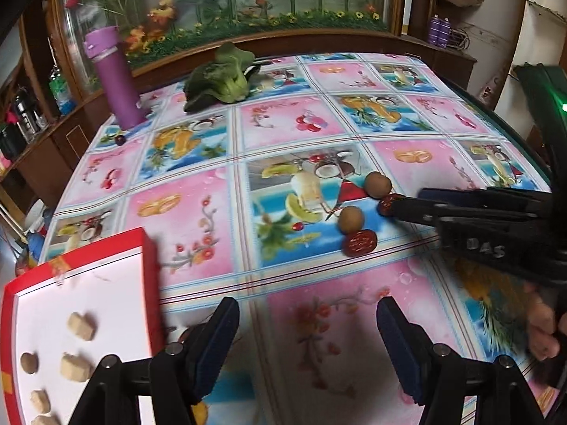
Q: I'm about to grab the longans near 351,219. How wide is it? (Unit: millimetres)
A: 22 mm
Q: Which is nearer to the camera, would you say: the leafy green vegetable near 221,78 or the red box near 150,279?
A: the red box
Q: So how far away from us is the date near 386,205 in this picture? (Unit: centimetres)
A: 19.6 cm
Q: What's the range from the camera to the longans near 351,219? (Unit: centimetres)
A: 18.1 cm
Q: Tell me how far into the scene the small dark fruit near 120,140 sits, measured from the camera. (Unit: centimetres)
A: 29.0 cm
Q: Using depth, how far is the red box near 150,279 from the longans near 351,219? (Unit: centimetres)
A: 16.1 cm
